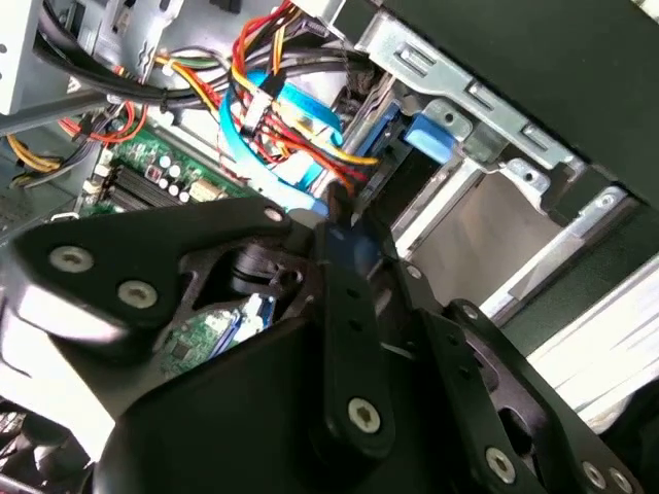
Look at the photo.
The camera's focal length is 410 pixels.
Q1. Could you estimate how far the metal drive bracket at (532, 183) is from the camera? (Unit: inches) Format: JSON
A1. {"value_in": 6}

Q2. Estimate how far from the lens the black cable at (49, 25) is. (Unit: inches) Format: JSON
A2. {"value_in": 7}

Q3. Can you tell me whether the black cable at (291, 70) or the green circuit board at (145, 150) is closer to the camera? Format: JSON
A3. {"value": "black cable"}

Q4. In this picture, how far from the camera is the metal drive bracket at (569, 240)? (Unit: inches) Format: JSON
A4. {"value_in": 6}

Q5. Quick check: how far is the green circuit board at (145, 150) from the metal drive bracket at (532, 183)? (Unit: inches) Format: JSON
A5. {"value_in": 11}

